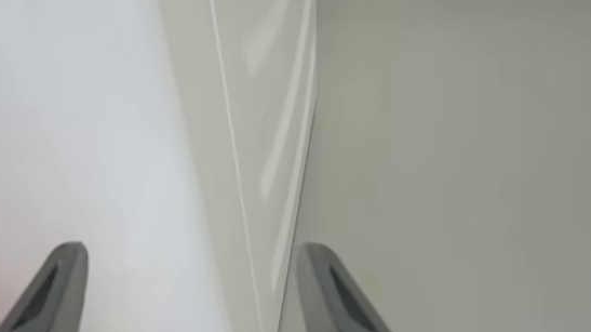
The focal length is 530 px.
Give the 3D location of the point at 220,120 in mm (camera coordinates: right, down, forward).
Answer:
(-31, -19, 220)

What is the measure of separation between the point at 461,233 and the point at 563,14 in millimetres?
401

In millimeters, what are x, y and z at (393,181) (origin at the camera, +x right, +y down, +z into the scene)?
(97, 16, 580)

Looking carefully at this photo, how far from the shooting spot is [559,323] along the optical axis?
18.09 inches

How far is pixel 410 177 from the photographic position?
22.88 inches

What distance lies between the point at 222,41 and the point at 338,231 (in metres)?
0.347

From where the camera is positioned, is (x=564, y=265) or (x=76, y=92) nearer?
(x=76, y=92)

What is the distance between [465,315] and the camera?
0.466 metres

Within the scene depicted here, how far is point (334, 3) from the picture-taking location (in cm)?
84.0

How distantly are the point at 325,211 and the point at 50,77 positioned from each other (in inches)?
16.08

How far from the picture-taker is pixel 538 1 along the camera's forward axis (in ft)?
2.604

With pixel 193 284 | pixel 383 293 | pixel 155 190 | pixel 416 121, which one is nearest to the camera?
pixel 155 190

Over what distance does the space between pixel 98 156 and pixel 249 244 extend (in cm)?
12.5

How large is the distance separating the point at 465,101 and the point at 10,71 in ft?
1.883

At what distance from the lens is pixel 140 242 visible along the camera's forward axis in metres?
0.224

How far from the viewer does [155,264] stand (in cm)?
23.4

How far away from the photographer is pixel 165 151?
0.605ft

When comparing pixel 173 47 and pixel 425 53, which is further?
pixel 425 53

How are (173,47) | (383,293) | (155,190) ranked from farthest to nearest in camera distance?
(383,293), (155,190), (173,47)

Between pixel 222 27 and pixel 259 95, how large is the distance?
9.0 cm

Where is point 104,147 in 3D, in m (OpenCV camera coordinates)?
(-0.069, -0.007, 0.186)

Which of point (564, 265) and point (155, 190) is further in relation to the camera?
point (564, 265)

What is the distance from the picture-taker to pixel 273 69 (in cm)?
33.9
